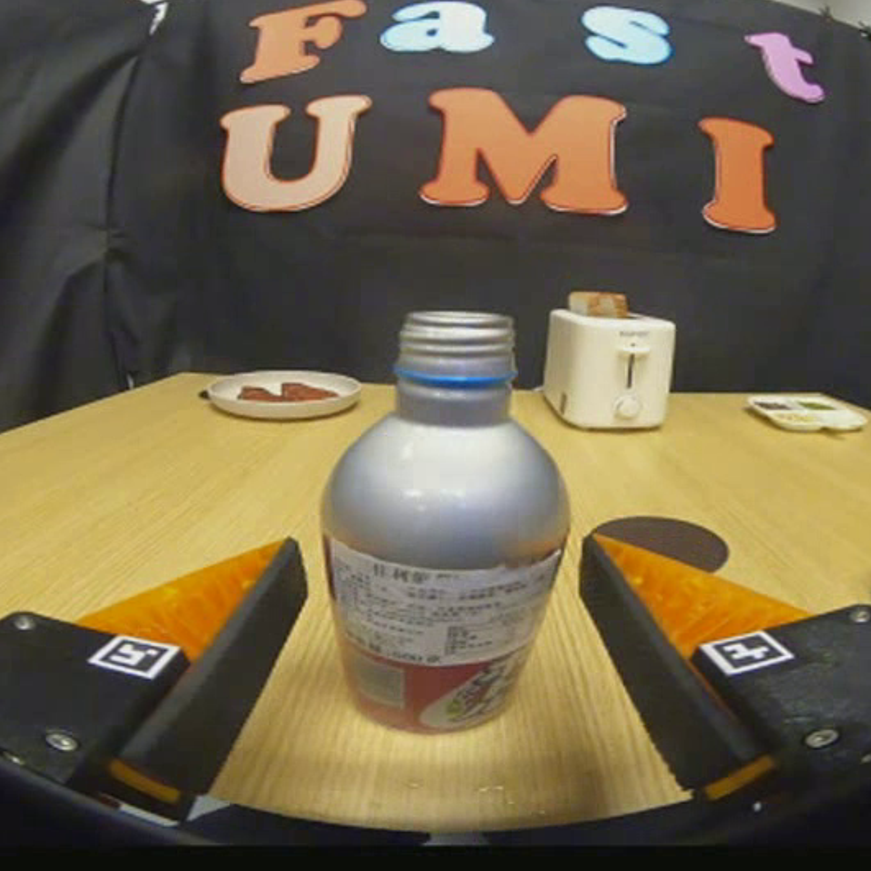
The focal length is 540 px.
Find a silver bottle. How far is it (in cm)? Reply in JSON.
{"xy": [446, 525], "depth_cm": 11.9}
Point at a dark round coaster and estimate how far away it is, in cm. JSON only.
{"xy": [668, 540], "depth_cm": 29.7}
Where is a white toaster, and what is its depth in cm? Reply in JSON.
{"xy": [611, 366], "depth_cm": 53.1}
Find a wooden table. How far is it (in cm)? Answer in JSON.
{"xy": [20, 525], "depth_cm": 26.7}
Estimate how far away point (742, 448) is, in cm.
48.0
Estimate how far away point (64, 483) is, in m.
0.345
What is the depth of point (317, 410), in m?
0.561
